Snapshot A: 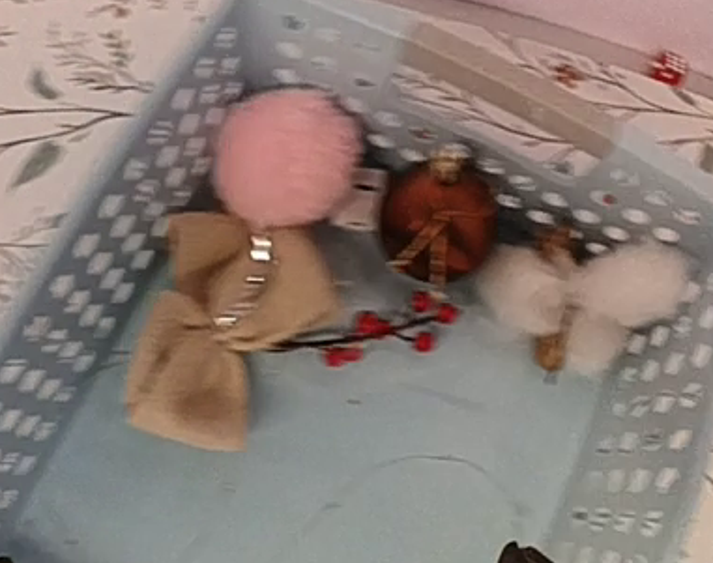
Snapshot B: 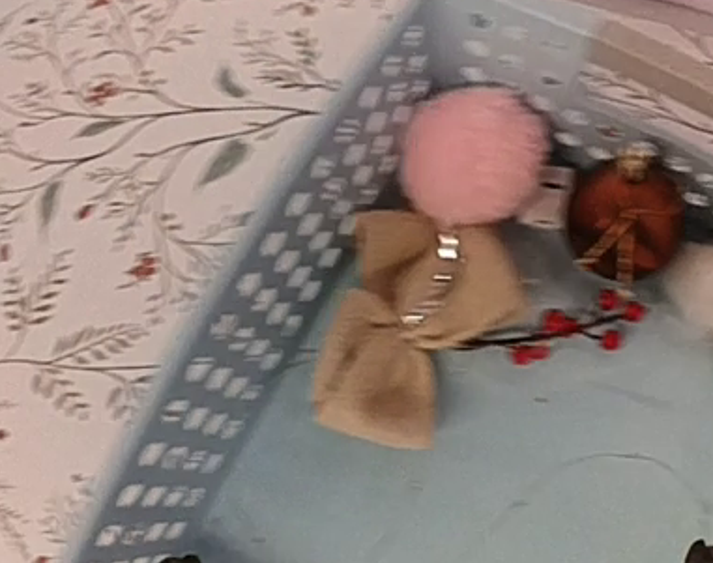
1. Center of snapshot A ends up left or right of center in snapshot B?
right
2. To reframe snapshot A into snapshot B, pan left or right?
left
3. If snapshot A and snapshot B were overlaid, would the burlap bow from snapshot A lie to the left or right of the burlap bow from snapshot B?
left
